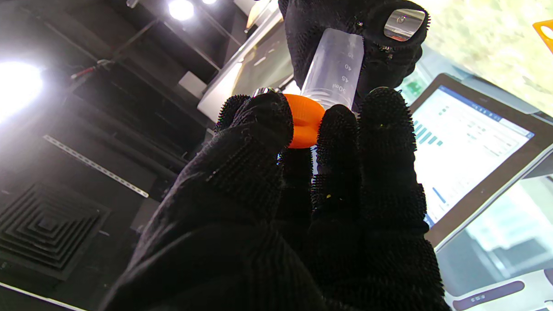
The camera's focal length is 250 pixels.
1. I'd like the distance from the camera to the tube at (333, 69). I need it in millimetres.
Approximately 129 millimetres.
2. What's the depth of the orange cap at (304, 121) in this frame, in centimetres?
Approximately 12 centimetres.
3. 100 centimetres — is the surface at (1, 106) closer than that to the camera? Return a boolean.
False
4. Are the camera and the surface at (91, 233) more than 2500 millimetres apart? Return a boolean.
False
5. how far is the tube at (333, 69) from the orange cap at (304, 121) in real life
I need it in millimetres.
Approximately 35 millimetres.
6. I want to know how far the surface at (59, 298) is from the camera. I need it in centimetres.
Approximately 152 centimetres.
